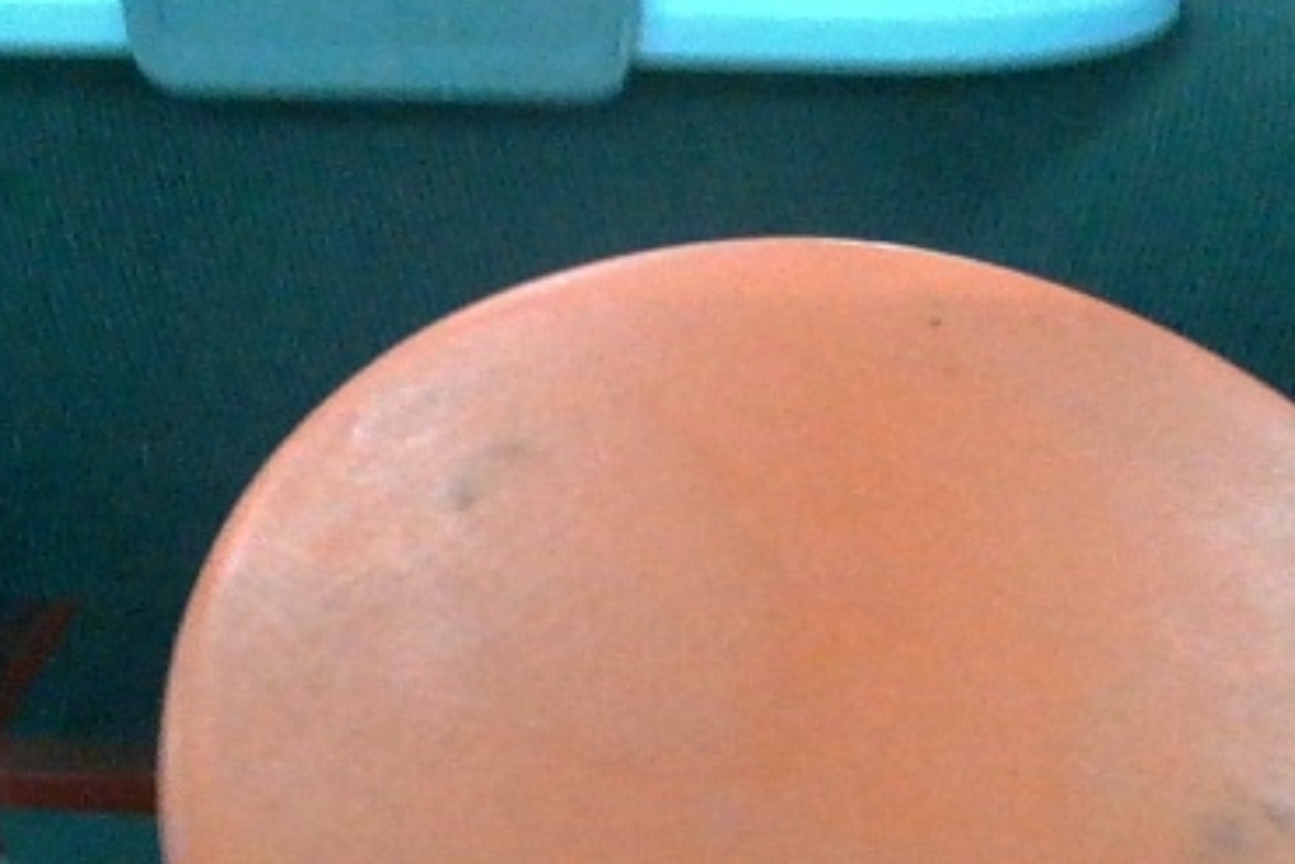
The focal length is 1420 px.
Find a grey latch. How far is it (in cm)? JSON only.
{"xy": [379, 1], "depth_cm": 16.5}
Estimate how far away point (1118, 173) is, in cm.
18.2
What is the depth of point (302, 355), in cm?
17.9
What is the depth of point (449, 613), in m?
0.062
